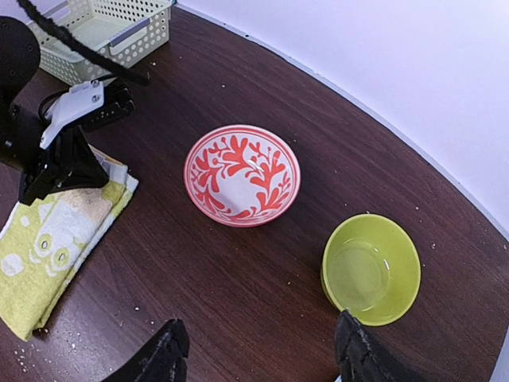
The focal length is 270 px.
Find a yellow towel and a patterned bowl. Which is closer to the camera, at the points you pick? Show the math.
Yellow towel: pixel (48, 238), depth ≈ 25.2 cm
Patterned bowl: pixel (241, 171), depth ≈ 31.0 cm
Depths: 25.2 < 31.0
Closer: yellow towel
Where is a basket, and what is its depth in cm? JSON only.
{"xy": [124, 29], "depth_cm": 32.5}
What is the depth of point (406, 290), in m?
0.239
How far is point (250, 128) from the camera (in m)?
0.287
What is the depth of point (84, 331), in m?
0.218
